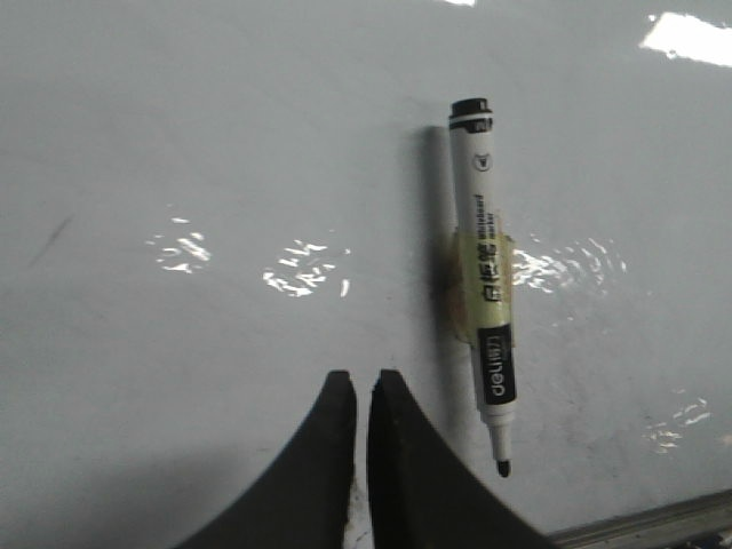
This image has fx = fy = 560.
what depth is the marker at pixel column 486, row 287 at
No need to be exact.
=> 20 cm
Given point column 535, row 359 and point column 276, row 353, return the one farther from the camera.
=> Point column 535, row 359
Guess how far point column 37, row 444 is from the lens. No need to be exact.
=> 16 cm
